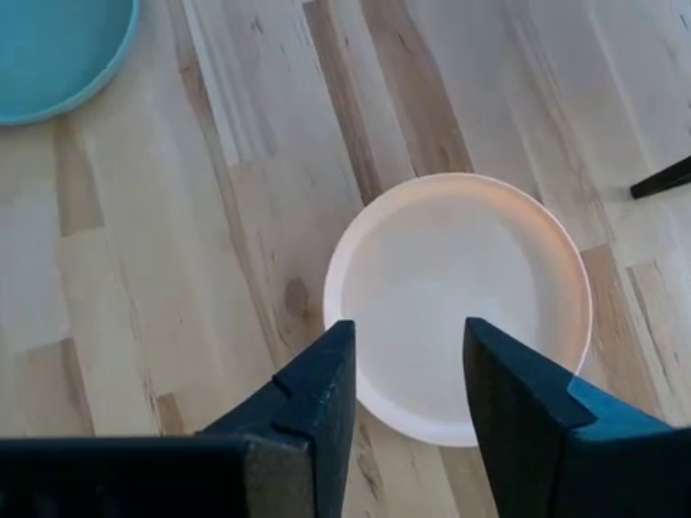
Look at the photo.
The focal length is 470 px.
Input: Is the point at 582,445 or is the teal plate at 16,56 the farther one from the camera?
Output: The teal plate at 16,56.
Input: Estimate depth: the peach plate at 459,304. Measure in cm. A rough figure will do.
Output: 34 centimeters.
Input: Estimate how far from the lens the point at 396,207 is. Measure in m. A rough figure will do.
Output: 0.34 meters.
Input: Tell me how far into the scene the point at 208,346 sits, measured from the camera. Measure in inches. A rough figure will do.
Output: 13 inches.
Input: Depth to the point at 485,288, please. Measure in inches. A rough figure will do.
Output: 13 inches.
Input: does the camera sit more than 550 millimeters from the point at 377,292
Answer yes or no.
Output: No.
